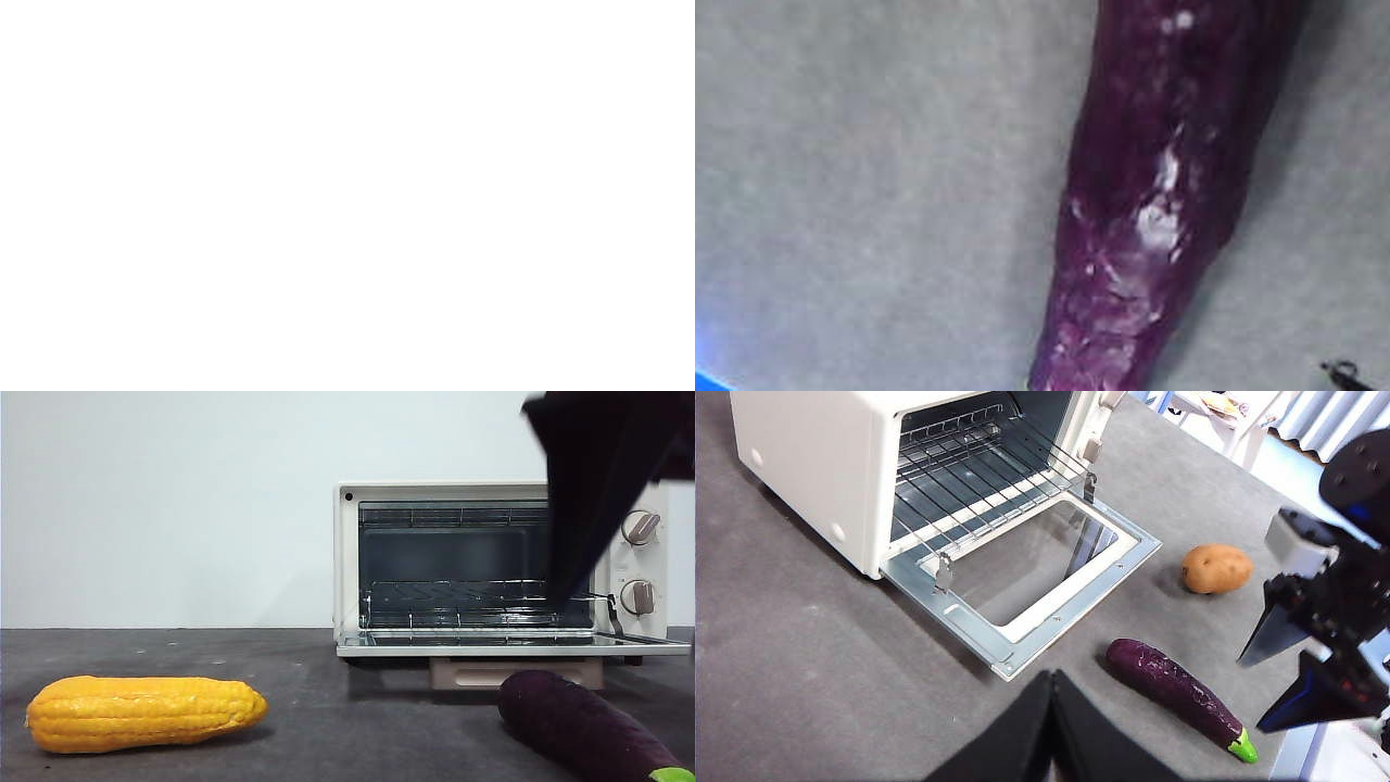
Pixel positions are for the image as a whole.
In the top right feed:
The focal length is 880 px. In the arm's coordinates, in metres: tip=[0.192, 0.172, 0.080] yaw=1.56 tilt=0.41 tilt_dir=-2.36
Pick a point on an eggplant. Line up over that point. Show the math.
Eggplant: pixel (1202, 83)
Where the gripper would land: (1076, 325)
Error right in the image: about 0.024 m
Error up in the image: about 0.048 m
Image right, in the arm's axes = (cos(yaw), sin(yaw)) = (cos(1.56), sin(1.56)) = (0.011, 1.000)
Image up, in the arm's axes = (-sin(yaw), cos(yaw)) = (-1.000, 0.011)
Move = error right * image right + error up * image up = 0.024 * (0.011, 1.000) + 0.048 * (-1.000, 0.011) = (-0.048, 0.025) m
New position = tip + move = (0.192, 0.172) + (-0.048, 0.025) = (0.144, 0.197) m
Length of the move = sqrt((-0.048)^2 + 0.025^2) = 0.054 m
Lined up to begin with (within 0.02 m)? 0.054 >= 0.02, so no
